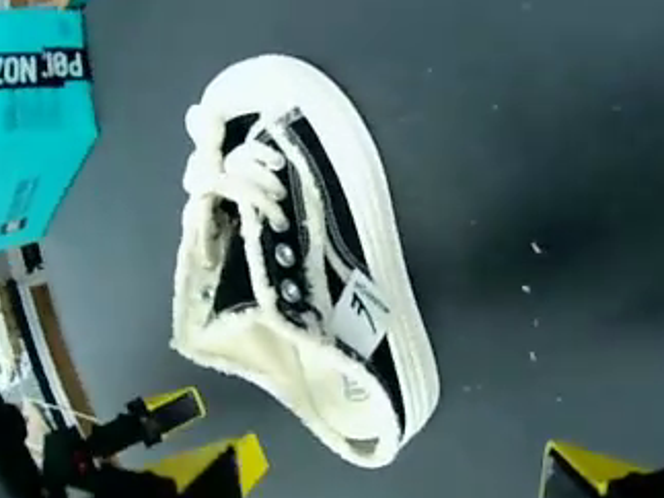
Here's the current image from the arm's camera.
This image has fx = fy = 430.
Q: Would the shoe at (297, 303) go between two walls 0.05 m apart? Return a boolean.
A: False
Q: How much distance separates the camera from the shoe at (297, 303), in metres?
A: 0.194 m.
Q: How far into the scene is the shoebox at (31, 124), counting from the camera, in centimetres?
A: 32.9 cm.
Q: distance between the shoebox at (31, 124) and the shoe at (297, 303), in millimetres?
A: 416 mm.
